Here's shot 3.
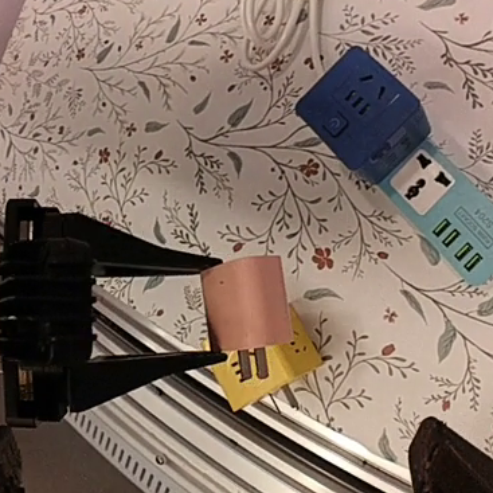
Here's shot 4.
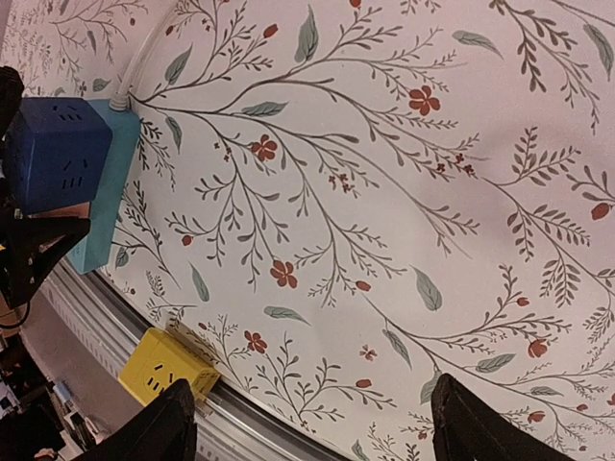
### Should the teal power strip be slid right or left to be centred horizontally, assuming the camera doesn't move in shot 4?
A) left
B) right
B)

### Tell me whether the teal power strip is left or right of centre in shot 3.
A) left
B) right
B)

